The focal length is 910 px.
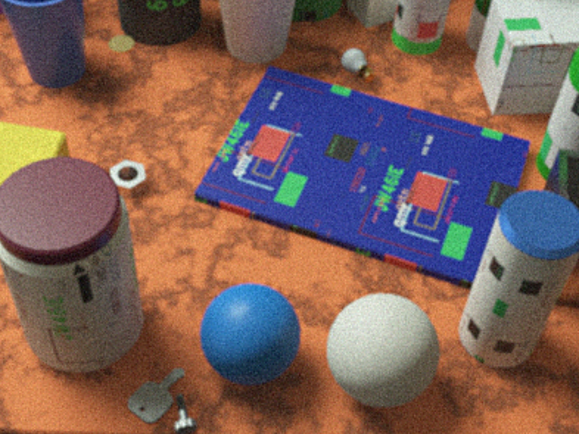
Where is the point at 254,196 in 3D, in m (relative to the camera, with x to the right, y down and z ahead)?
(-0.027, -0.016, 0.708)

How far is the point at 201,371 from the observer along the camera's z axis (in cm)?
62.0

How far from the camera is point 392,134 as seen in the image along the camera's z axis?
2.482 ft

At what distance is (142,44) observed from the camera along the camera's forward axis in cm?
82.8

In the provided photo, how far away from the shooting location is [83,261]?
1.730 ft

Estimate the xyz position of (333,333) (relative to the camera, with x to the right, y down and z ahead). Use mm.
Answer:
(28, 74, 584)

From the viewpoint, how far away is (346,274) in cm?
67.7

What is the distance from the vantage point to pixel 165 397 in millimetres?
602

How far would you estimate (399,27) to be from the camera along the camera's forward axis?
0.823 m

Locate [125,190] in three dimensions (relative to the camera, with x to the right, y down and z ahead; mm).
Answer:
(-127, -21, 707)

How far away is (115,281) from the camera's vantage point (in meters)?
0.557

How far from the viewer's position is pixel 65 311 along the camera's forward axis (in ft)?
1.810
